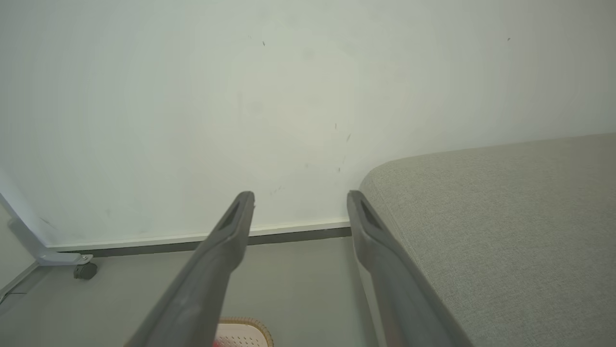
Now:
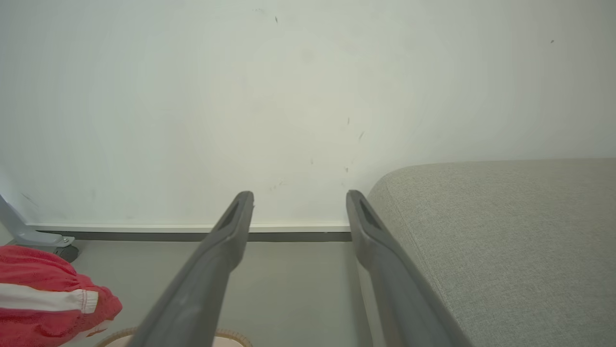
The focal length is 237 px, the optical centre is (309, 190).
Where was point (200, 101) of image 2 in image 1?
[202, 120]
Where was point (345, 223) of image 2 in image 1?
[343, 219]
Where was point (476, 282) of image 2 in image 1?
[442, 246]
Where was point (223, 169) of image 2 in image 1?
[226, 179]
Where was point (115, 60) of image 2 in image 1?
[123, 90]
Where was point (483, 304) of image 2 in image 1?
[448, 262]
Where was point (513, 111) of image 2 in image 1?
[481, 103]
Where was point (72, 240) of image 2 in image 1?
[90, 257]
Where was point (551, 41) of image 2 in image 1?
[507, 39]
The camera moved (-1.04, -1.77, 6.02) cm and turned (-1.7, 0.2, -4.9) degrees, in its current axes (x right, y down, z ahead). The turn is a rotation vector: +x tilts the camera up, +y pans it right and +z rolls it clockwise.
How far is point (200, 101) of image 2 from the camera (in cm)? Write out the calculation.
Same point in image 1: (202, 120)
Lens distortion: small
With the camera's turn undone = (202, 120) rotated by (1.7, -0.2, 4.9) degrees = (207, 103)
Disparity in x = 207 - 200 = 7 px, too small to triangulate
Depth by eye ≈ 54.6 cm
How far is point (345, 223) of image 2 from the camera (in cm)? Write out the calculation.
Same point in image 1: (343, 219)
Lens distortion: small
With the camera's turn undone = (343, 219) rotated by (1.7, -0.2, 4.9) degrees = (340, 215)
Disparity in y = 215 - 223 = -8 px, too small to triangulate
Depth by eye ≈ 70.0 cm
